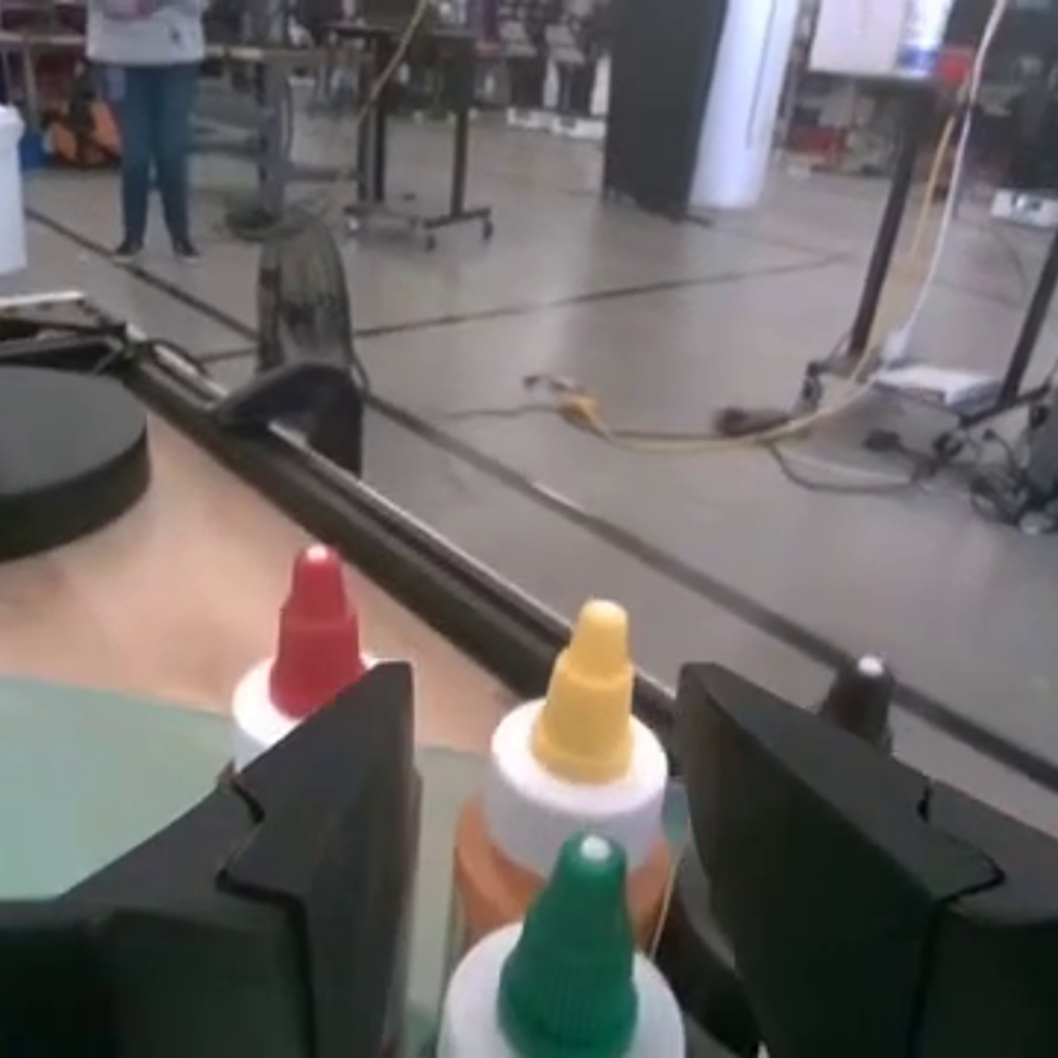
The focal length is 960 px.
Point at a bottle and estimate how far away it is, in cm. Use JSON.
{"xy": [553, 994], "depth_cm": 9.9}
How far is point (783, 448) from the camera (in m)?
2.651
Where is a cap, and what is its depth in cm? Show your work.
Pixel: (580, 736)
Edges: (580, 780), (587, 607)
Apparent size = √((587 - 580)² + (780 - 607)²) = 173 px
Actual size ≈ 2.5 cm
Distance = focal length × actual size / apparent size = 960 × 2.5 / 173 = 13.9 cm
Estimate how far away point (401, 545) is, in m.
0.361
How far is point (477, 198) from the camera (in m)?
4.930
